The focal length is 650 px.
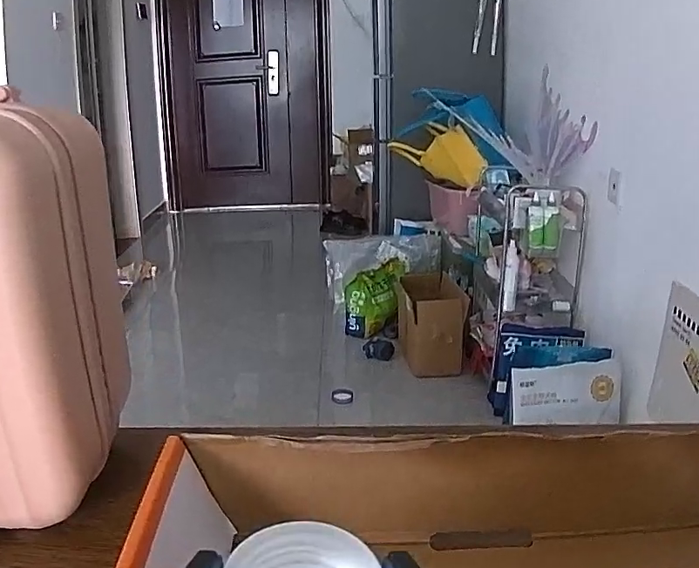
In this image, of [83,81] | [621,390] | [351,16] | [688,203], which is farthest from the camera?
[351,16]

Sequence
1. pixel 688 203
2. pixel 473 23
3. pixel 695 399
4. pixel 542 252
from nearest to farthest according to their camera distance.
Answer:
pixel 695 399
pixel 688 203
pixel 542 252
pixel 473 23

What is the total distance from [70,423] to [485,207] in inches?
75.64

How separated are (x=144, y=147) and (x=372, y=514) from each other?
13.449 feet

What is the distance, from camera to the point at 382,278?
2498 millimetres

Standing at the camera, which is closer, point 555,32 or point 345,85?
point 555,32

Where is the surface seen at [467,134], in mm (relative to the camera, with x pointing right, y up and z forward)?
(459, 593, 2483)

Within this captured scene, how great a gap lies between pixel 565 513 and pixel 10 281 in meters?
0.312

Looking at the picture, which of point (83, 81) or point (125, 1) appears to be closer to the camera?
point (83, 81)

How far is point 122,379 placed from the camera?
0.403 m

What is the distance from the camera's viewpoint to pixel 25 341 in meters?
0.282

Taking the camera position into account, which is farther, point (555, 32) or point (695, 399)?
point (555, 32)

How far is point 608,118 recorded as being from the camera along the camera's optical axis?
5.588 ft

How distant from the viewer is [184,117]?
4.460 metres

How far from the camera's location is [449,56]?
8.954ft

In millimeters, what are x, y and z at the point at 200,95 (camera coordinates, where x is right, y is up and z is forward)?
(-1016, 1363, 4415)

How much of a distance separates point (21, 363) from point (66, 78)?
3040 millimetres

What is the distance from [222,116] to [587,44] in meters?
3.122

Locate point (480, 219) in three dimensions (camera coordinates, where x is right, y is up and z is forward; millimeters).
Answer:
(444, 226, 2190)

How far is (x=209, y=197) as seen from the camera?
4647 millimetres

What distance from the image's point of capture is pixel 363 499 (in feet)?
1.070

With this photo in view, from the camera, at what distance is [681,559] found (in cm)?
31.3

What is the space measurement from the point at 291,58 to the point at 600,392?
3.507m
